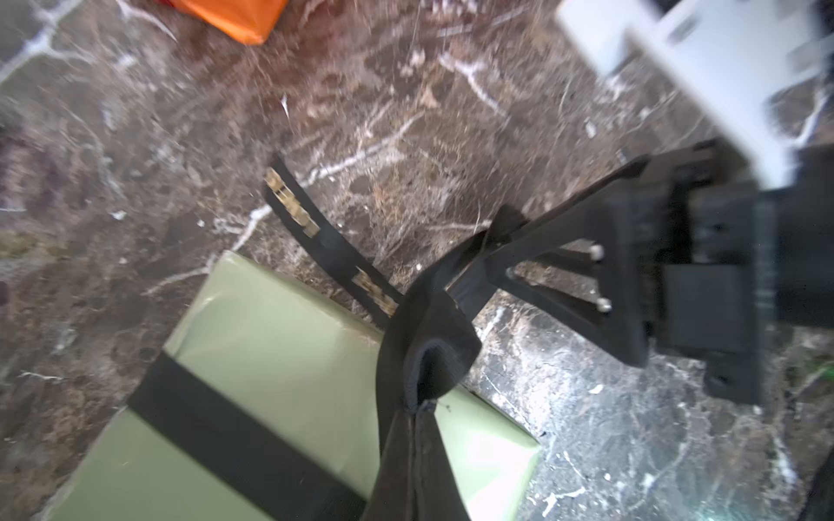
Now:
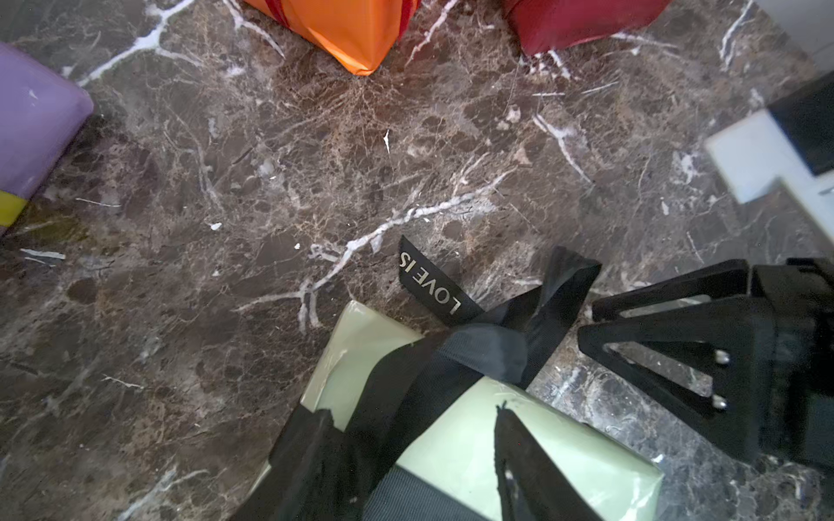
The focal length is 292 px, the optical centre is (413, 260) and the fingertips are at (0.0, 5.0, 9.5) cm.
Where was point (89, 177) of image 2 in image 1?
out of view
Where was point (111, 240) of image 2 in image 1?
[19, 243]
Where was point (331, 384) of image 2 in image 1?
[195, 330]
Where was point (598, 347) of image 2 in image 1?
[502, 274]
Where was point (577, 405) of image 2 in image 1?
[504, 344]
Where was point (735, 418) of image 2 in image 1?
[619, 319]
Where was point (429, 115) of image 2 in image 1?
[327, 73]
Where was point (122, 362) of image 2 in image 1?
[39, 357]
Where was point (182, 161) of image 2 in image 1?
[81, 157]
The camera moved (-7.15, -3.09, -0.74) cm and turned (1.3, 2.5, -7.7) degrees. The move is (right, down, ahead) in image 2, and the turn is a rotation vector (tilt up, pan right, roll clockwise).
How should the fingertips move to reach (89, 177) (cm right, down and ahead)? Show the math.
In image 1: out of view, so can't triangulate
Estimated depth ≈ 19.9 cm
Right of the camera ≈ -22.1 cm
Down from the camera ≈ -5.3 cm
From the fingertips = (right, down, depth) - fingertips = (-22.1, -5.3, 19.9) - (0.0, 5.0, 9.5) = (-22.1, -10.3, 10.4) cm
Between the fingers? no
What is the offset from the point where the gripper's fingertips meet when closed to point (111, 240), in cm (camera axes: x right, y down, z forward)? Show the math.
In image 1: (19, 243)
Lens distortion: small
With the camera's turn undone = (19, 243) rotated by (-1.3, -2.5, 7.7) degrees = (-12, 192)
Disparity in x = -12 - 111 = -123 px
Pixels from centre = -12 - 413 = -425 px
Depth = (focal length · move right - pixels from centre · move ahead) / disparity = (292 · (-7.15) - (-425) · (-0.74)) / (-123) = (-2087.8 - 314.5) / (-123) = -2402.3 / (-123) = 19.5 cm
Right of the camera = (x - centre x) · depth / focal length = (111 - 413) · 19.5 / 292 = -20.2 cm
Down from the camera = (y - centre y) · depth / focal length = (240 - 260) · 19.5 / 292 = -1.3 cm
From the fingertips = (right, down, depth) - fingertips = (-20.2, -1.3, 19.5) - (0.0, 5.0, 9.5) = (-20.2, -6.3, 10.0) cm
Between the fingers? no
